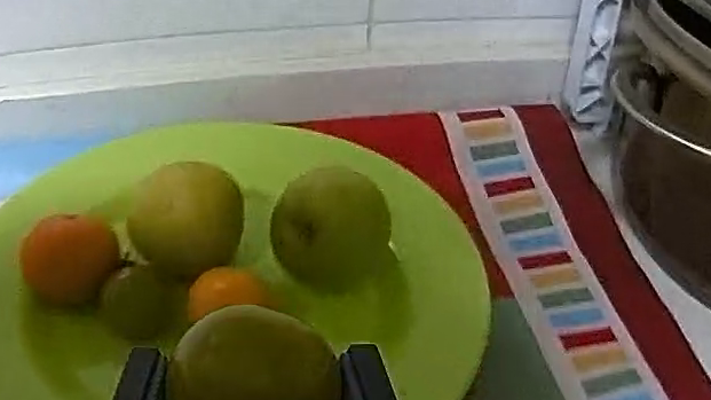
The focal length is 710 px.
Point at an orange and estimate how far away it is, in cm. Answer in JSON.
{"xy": [66, 253], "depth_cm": 27.1}
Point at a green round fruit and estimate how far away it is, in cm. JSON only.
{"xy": [251, 382], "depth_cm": 10.7}
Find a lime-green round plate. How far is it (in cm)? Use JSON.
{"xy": [28, 367], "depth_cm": 25.1}
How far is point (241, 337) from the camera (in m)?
0.111
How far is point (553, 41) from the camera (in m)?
0.391
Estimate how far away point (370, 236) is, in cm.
26.9
